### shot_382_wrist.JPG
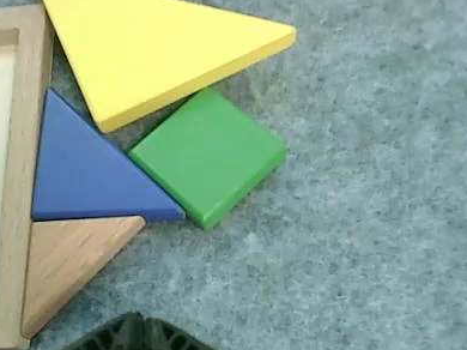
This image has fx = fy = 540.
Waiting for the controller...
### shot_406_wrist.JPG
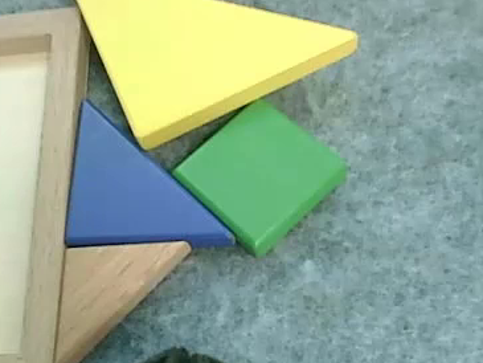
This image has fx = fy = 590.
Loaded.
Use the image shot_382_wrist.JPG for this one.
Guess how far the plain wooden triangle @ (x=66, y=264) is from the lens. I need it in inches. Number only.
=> 6
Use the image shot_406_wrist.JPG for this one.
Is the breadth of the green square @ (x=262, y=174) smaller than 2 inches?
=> yes
